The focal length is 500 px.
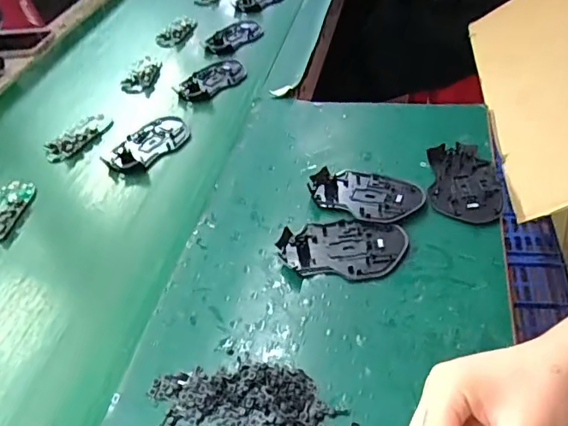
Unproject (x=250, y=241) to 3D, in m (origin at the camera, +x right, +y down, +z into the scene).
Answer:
(-0.031, 0.028, 0.490)

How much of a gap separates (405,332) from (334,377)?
0.069 metres

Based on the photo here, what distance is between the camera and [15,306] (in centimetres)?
48.3

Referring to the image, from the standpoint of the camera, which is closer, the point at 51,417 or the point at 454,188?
the point at 51,417

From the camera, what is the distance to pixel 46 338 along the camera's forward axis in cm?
44.3

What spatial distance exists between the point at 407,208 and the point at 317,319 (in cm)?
15.2

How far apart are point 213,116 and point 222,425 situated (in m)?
0.450

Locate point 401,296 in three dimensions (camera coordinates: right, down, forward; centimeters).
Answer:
(10.0, 7.1, 41.7)

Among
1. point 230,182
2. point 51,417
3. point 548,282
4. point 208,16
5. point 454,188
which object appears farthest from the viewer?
point 208,16

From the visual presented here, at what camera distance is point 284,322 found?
0.415 m

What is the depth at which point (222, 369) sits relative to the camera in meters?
0.387

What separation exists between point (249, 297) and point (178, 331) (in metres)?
0.065

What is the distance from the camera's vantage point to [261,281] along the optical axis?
45.1cm

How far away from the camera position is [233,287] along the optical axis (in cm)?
45.1

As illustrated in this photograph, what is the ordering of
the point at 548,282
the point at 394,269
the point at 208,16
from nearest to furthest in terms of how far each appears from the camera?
the point at 394,269 < the point at 548,282 < the point at 208,16

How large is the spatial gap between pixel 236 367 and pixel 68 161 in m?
0.391

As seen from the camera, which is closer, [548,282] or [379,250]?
[379,250]

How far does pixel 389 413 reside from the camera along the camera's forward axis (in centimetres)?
34.2

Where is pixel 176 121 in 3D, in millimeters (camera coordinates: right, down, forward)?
(-136, -116, 677)

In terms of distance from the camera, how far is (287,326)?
1.349 feet

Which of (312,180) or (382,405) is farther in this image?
(312,180)

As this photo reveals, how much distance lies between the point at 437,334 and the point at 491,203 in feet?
0.543

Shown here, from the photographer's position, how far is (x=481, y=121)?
596 mm
